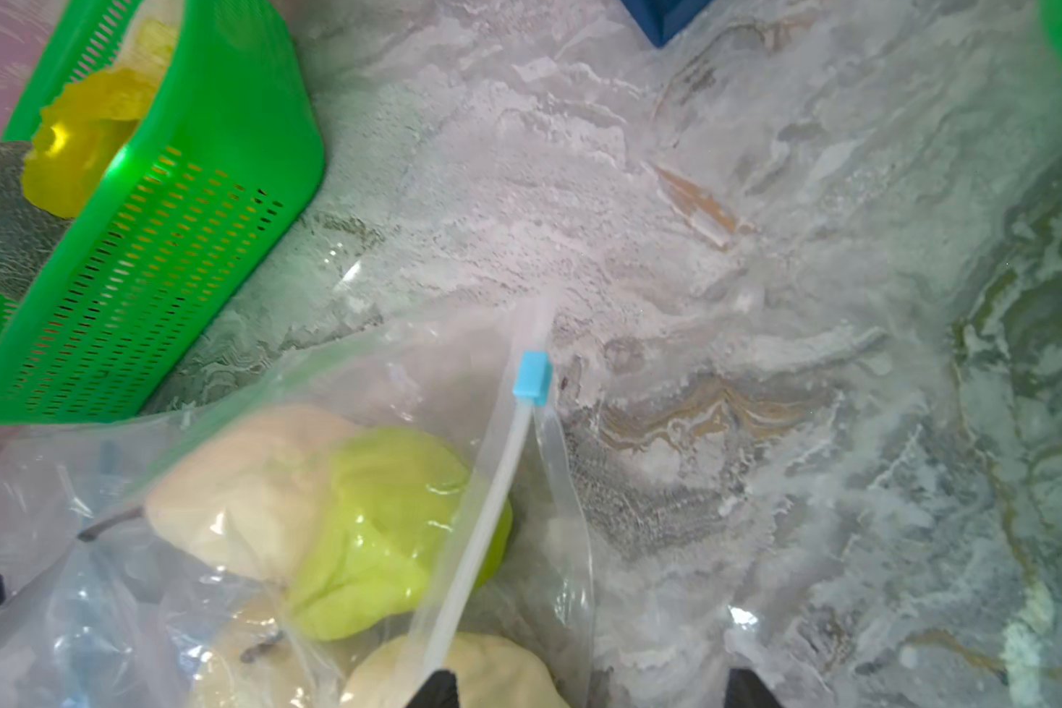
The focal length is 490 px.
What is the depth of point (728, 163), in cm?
19.2
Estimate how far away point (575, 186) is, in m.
0.23
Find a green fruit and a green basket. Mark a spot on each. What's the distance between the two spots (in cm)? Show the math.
Green fruit: pixel (400, 480), depth ≈ 18.6 cm
Green basket: pixel (212, 179), depth ≈ 28.6 cm
Gap in the image plane ≈ 21.5 cm
Depth gap = 28.6 - 18.6 = 10.0 cm
Straight-line distance = sqrt(gap in the image plane^2 + depth gap^2) = sqrt(21.5^2 + 10.0^2) = 23.7 cm
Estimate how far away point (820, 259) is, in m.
0.17
